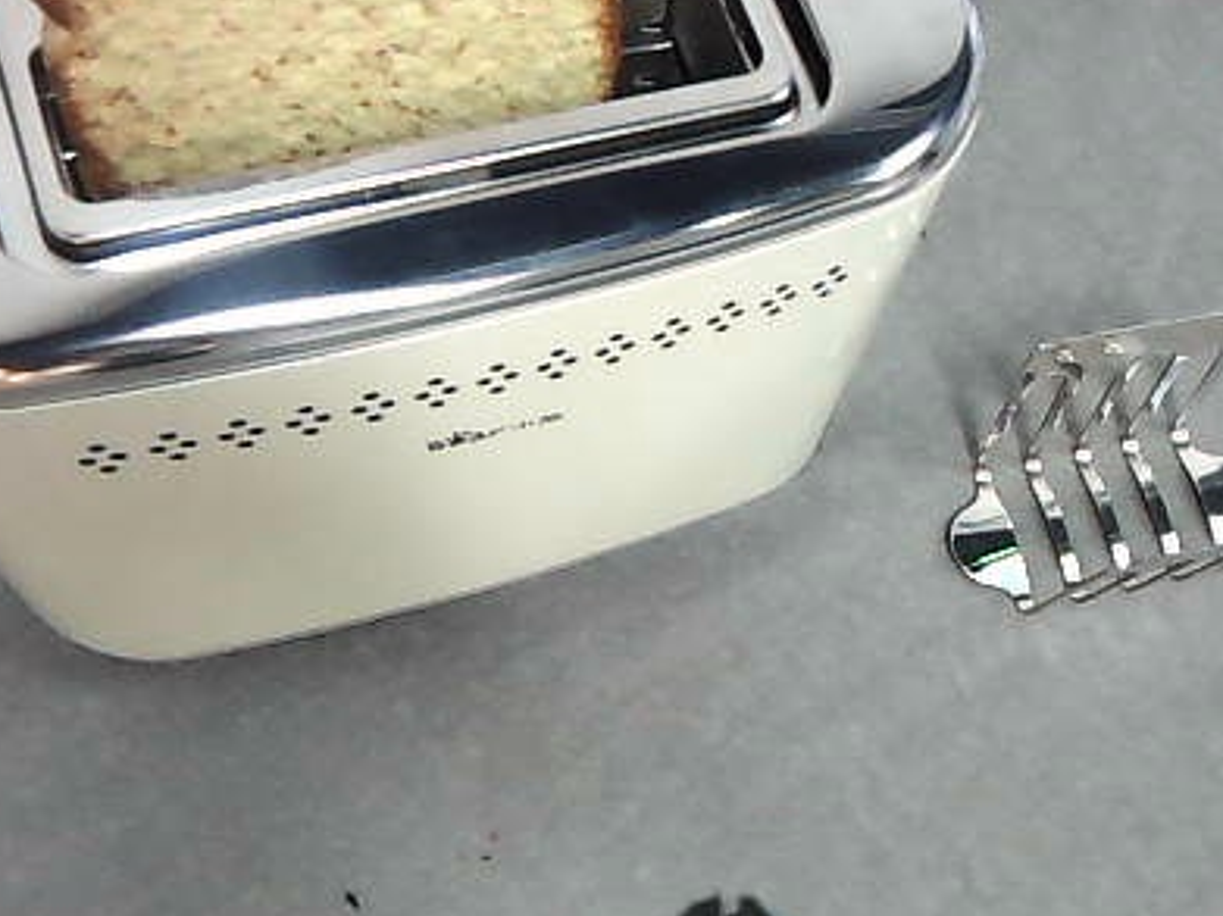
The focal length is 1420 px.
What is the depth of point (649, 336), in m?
0.309
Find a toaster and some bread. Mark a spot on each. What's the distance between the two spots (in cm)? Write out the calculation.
Toaster: pixel (273, 404), depth ≈ 28.0 cm
Bread: pixel (223, 39), depth ≈ 27.2 cm
Difference across the image ≈ 6.8 cm
Depth difference = 28.0 - 27.2 = 0.8 cm
Straight-line distance = sqrt(difference across the image^2 + depth difference^2) = sqrt(6.8^2 + 0.8^2) = 6.8 cm
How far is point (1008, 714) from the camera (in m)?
0.454
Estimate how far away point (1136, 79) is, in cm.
54.1
